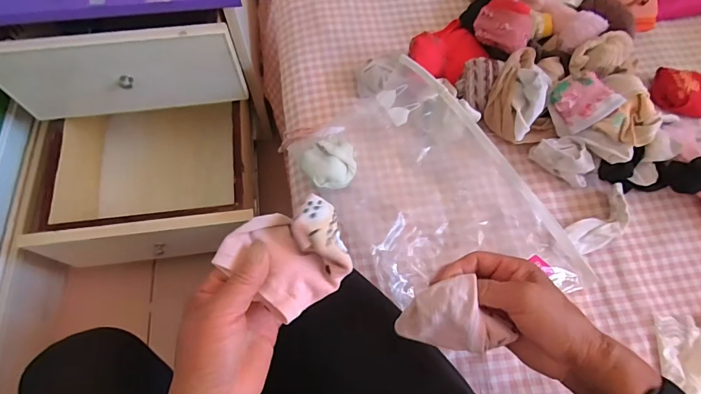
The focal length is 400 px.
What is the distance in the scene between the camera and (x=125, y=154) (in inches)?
32.29

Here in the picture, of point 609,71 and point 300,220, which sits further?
point 609,71

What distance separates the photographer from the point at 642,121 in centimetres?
50.8

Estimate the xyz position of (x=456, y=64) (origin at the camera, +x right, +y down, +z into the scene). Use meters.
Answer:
(0.160, -0.200, 0.600)

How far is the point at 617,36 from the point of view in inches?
21.47

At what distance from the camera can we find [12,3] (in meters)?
0.54

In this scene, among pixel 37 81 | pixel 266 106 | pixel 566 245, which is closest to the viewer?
pixel 566 245

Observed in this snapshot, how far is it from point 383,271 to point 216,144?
20.51 inches

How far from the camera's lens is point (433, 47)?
56.9cm

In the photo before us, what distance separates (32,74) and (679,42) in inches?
40.13

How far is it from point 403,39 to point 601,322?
19.97 inches

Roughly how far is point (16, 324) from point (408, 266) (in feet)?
2.19

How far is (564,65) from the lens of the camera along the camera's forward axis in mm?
580

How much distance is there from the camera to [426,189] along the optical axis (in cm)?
56.2

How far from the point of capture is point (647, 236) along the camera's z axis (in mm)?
542

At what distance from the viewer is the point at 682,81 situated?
58.7 centimetres

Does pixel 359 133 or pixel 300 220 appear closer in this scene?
pixel 300 220

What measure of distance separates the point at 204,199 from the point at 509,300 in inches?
26.18

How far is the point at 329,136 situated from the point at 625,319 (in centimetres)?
44.6

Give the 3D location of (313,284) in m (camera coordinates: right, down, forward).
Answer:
(-0.029, 0.067, 0.305)

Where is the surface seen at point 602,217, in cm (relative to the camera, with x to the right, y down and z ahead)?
(35.1, 2.9, 55.4)

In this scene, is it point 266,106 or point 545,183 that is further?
point 266,106

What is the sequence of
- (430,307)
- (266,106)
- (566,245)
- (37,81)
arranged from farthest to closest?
(266,106) → (37,81) → (566,245) → (430,307)
